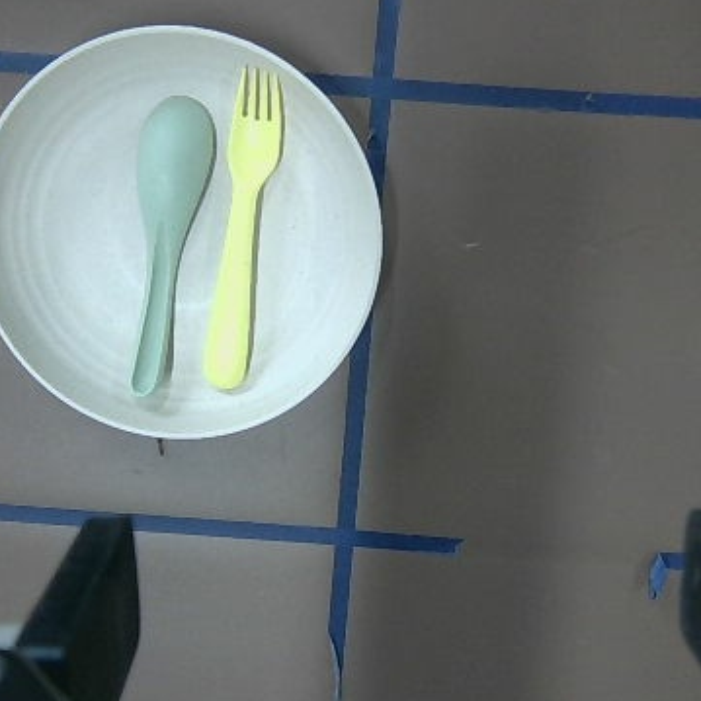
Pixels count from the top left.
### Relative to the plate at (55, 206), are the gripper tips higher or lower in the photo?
Lower.

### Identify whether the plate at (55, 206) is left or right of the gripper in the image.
Left.

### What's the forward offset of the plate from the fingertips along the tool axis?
11.8 inches.

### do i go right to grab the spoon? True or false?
False.

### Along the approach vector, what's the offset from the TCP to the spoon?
11.6 inches.

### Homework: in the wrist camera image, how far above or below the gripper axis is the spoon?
Up: 2.5 inches.

